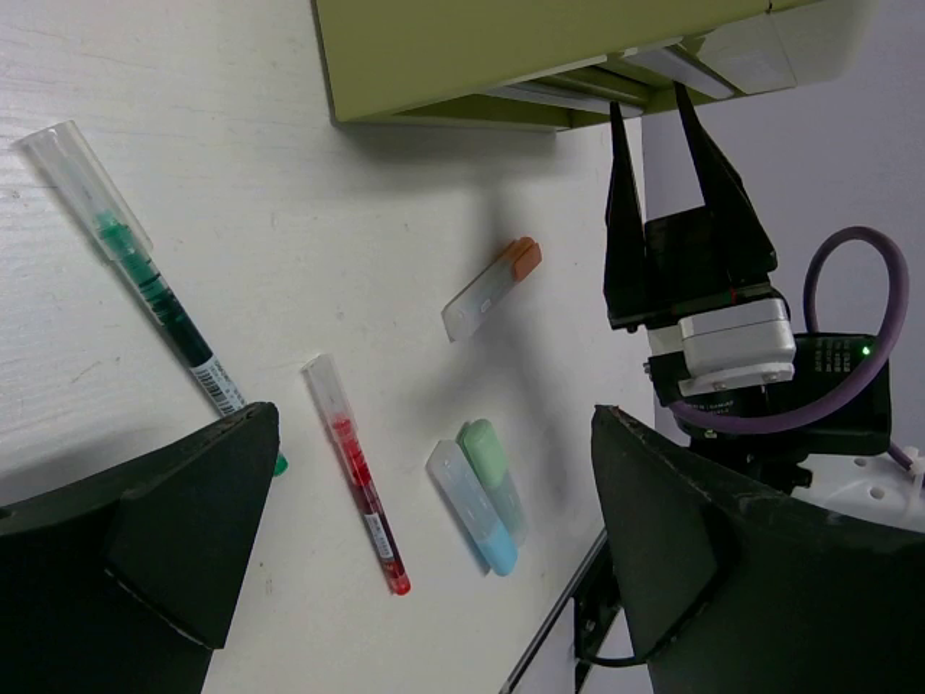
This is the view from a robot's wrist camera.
Would the marker @ (59, 148) remain out ahead of the end effector after it moves 3 centimeters forward?
Answer: Yes.
Would the red pen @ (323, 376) remain out ahead of the end effector after it moves 3.3 centimeters forward?
Answer: Yes.
Left or right of the gripper: the red pen? Answer in a sentence.
Answer: To center on the red pen, the arm must translate left.
Tell me whether the marker @ (59, 148) sits left of the fingers.
Answer: Yes.
